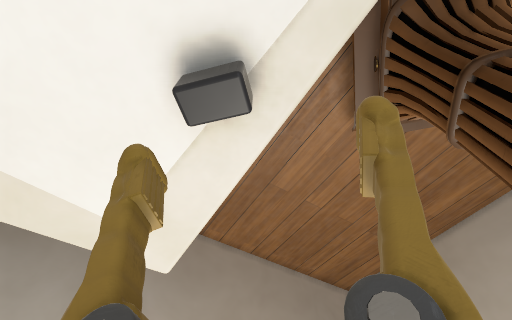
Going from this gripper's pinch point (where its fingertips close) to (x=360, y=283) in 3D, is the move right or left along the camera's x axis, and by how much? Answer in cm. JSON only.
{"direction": "right", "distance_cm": 2.4}

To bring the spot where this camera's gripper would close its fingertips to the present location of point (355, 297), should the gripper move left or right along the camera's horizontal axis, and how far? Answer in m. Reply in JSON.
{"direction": "right", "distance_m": 0.022}

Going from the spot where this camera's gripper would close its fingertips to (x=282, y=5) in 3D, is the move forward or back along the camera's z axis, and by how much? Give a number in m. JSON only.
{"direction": "forward", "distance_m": 0.142}

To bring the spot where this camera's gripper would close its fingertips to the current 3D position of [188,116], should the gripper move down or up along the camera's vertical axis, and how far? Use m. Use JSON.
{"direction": "up", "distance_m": 0.041}

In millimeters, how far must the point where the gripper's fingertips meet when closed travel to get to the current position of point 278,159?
1179

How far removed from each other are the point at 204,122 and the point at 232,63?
0.244 ft

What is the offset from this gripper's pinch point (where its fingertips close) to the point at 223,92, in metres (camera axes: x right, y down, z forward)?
(-0.033, -0.064, 0.147)

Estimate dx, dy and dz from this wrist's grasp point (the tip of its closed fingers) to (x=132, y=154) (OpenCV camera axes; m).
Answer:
(-0.057, 0.005, -0.010)

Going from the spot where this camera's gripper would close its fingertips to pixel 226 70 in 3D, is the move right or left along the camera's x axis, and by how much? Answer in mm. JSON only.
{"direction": "left", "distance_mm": 30}

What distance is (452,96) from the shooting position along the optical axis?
1.879 ft

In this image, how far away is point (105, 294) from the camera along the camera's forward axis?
0.236 ft

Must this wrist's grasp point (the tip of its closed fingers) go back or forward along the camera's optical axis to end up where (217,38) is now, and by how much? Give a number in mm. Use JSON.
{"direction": "forward", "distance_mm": 162}

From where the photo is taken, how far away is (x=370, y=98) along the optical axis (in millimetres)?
113

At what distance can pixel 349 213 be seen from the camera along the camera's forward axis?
152.9 centimetres

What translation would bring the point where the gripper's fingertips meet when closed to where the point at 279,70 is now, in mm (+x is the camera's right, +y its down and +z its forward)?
(30, -101, 186)

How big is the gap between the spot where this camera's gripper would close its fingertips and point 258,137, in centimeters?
24.3

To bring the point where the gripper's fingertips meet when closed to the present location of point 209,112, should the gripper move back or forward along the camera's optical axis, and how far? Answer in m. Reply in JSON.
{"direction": "forward", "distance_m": 0.160}

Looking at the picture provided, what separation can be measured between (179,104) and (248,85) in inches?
3.19

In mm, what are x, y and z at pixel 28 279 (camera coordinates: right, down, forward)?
(-906, 476, 1051)

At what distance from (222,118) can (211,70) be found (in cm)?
5.6
